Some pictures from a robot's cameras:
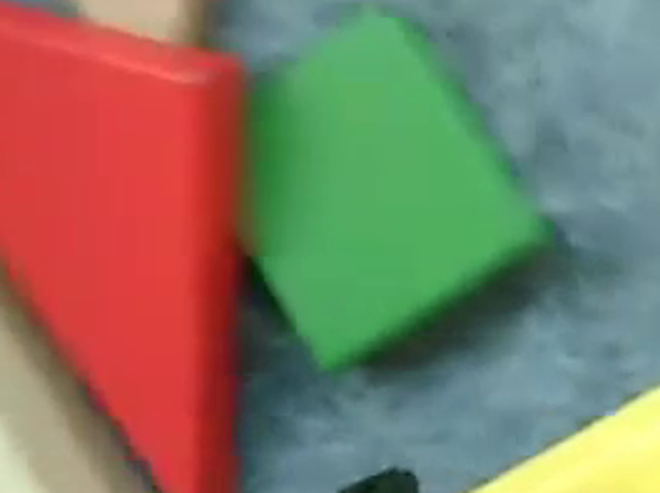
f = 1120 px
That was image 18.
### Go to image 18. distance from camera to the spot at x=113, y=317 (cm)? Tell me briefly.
15.6 centimeters, roughly.

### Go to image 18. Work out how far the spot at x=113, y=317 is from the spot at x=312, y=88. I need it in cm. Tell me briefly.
Approximately 4.1 centimeters.

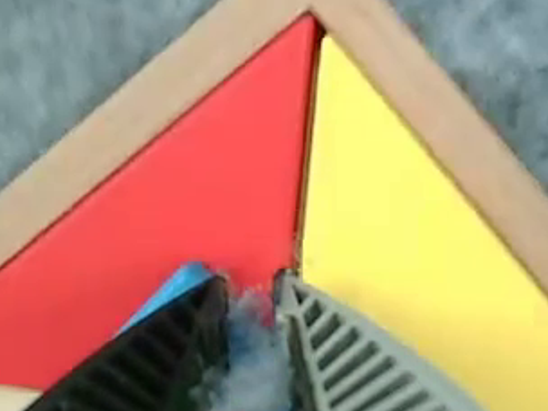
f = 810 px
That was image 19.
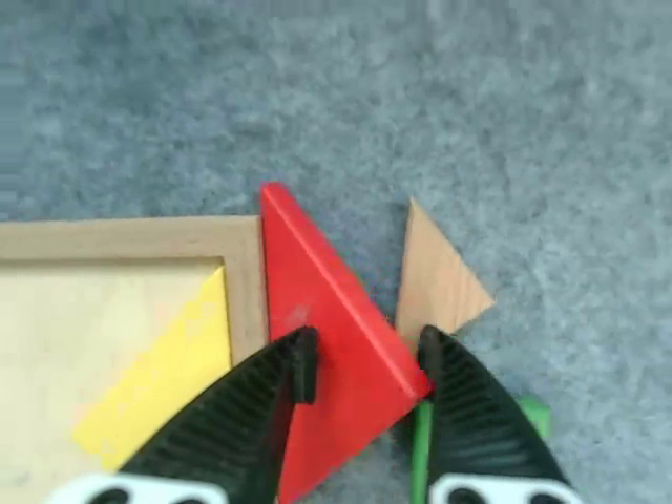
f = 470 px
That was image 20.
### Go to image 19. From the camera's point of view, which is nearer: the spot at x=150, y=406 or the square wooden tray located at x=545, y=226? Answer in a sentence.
That's the spot at x=150, y=406.

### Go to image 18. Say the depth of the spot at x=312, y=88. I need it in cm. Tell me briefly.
14.3 centimeters.

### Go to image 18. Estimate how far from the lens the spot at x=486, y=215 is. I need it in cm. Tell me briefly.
13.7 centimeters from the camera.

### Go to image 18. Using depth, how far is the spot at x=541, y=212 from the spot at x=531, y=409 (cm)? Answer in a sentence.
They're about 2.8 centimeters apart.

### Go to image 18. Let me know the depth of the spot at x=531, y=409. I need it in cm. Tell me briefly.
15.1 centimeters, roughly.

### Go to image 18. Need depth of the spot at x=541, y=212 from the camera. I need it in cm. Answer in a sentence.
It's 14.4 centimeters away.

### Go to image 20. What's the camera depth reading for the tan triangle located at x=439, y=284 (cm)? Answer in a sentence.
I'd say 12.1 centimeters.

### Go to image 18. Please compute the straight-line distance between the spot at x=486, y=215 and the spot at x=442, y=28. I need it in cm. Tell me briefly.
Straight line: 2.6 centimeters.

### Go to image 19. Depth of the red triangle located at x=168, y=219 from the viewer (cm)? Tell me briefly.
About 13.5 centimeters from the camera.

